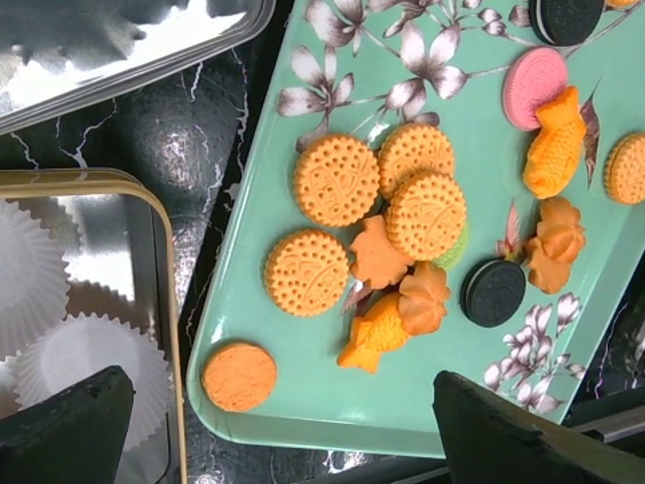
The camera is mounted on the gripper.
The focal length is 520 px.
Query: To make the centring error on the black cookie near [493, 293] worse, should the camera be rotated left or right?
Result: Left
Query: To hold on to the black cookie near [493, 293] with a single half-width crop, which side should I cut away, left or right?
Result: Left
